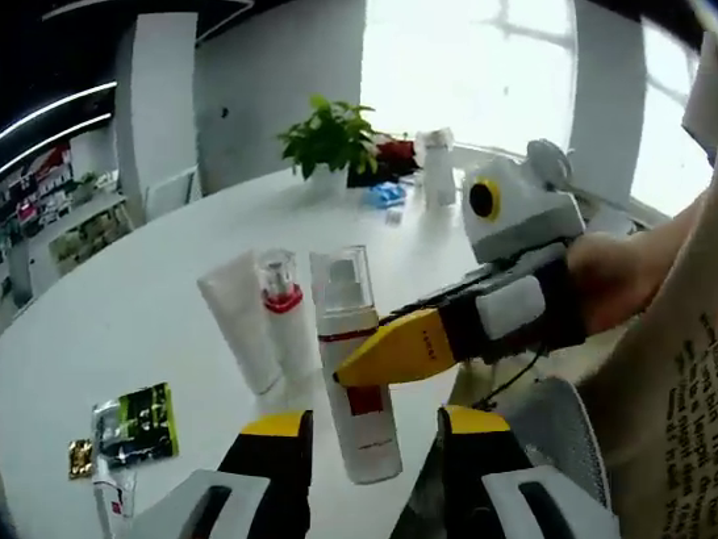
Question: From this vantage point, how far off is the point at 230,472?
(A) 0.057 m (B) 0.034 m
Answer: (A)

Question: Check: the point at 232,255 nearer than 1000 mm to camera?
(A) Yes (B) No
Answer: (A)

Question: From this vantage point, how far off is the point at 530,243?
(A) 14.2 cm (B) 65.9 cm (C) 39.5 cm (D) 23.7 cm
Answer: (A)

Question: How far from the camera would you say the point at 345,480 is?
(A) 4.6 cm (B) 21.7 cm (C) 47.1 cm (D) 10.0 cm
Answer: (B)

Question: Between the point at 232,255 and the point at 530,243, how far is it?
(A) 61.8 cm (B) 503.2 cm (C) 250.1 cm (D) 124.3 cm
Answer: (A)

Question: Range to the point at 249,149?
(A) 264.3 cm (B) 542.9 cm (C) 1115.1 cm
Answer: (A)

